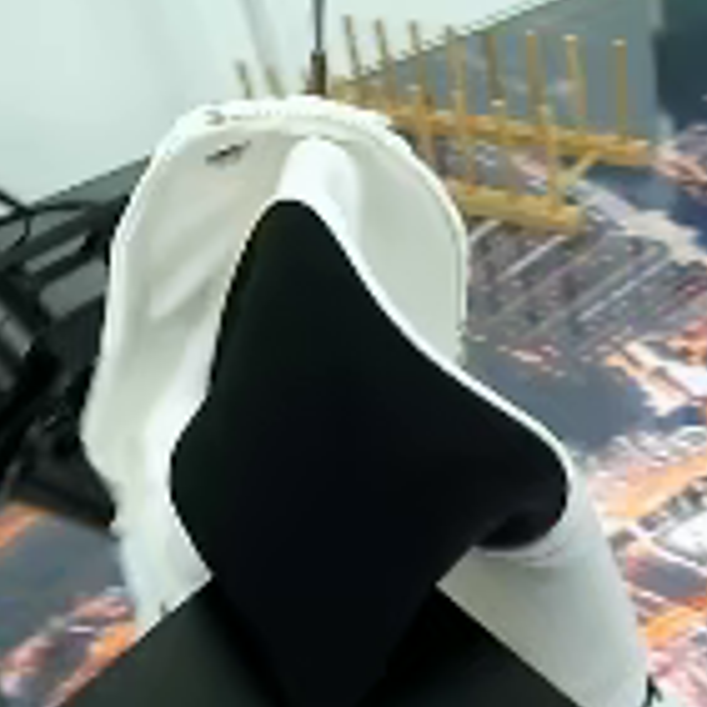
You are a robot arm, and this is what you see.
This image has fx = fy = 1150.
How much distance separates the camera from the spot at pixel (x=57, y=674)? That's 63.4 centimeters.
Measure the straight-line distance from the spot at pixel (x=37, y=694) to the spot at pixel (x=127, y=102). Around 70.9 centimeters.
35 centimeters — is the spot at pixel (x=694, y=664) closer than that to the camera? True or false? false
